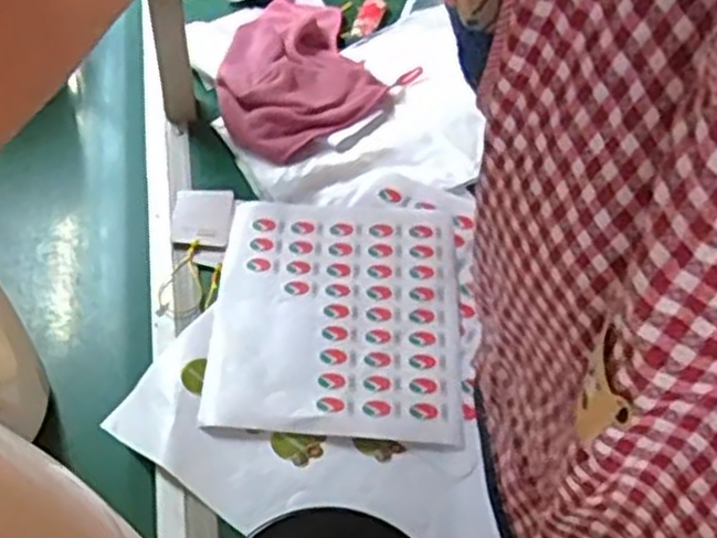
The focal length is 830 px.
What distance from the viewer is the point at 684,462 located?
277 mm

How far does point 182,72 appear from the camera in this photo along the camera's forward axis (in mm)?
816

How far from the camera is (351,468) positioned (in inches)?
22.44

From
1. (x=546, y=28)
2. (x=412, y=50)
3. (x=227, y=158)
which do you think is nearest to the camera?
(x=546, y=28)

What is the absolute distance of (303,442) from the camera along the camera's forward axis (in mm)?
582

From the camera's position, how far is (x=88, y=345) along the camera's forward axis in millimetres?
645

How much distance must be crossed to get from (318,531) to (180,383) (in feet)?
0.525

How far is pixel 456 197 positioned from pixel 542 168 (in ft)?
1.443

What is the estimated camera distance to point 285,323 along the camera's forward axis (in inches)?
25.55

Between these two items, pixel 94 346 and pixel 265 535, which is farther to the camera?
pixel 94 346

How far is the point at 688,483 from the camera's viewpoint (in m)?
0.277

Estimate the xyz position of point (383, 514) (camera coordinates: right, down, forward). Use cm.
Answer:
(1.6, 16.3, 55.1)

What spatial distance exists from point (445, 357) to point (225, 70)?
393 mm

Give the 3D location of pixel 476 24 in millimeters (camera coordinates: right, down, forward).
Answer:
(45, -96, 350)

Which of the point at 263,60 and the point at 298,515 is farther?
the point at 263,60

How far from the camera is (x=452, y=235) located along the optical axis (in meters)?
0.721

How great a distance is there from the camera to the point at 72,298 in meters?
0.675

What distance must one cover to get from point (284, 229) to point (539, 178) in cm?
42.2

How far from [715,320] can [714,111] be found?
56mm

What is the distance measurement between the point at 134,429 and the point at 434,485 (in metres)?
0.217

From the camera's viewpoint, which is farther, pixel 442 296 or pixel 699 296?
pixel 442 296

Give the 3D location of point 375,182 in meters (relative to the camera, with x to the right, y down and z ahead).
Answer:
(0.012, -0.075, 0.758)

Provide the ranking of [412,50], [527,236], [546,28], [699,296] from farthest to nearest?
[412,50] > [527,236] > [546,28] > [699,296]
